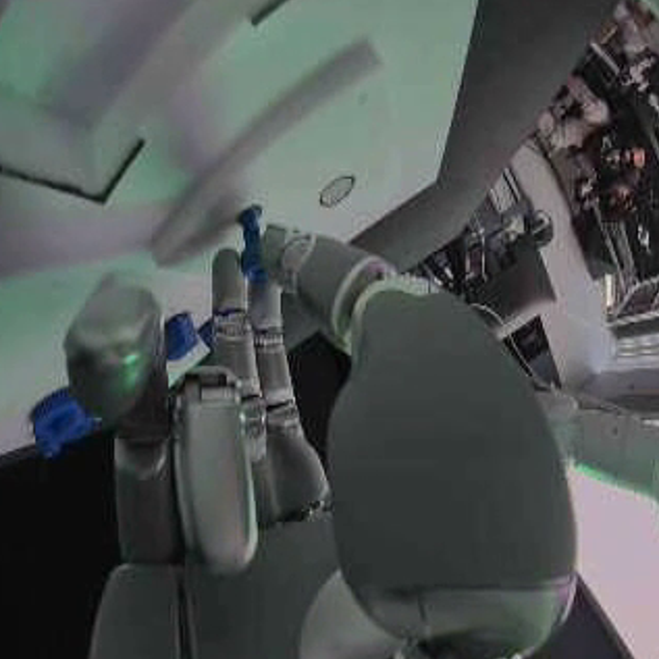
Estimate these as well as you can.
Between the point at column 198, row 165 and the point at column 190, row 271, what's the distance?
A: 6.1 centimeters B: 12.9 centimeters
A

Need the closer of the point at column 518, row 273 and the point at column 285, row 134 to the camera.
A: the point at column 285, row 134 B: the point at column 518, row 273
A

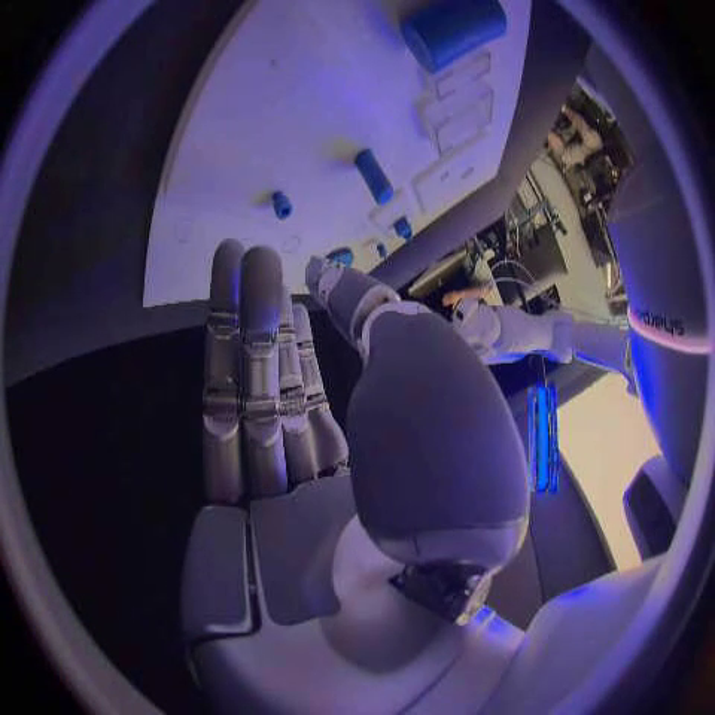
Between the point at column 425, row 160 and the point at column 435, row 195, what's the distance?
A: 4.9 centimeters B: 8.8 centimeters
B

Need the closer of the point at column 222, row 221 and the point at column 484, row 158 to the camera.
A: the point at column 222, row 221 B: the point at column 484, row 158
A

